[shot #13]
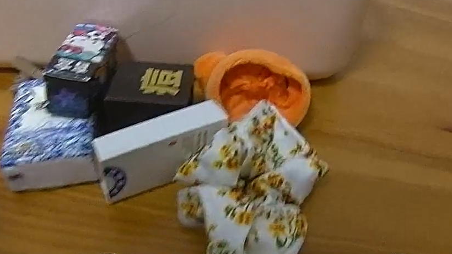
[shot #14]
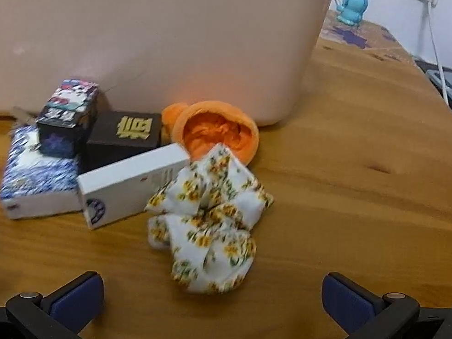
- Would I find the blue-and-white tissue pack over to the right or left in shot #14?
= left
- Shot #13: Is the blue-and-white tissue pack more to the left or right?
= left
